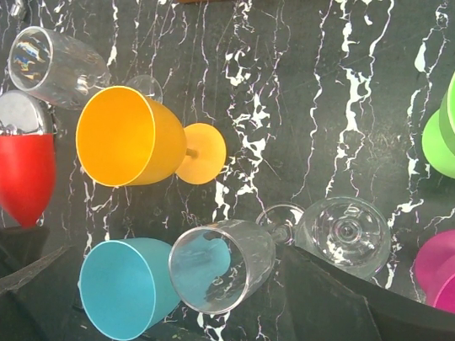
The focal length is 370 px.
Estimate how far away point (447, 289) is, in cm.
20.8
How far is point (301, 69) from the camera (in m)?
0.392
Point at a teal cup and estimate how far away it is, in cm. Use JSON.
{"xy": [130, 298], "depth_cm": 35.3}
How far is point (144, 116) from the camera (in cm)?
34.8
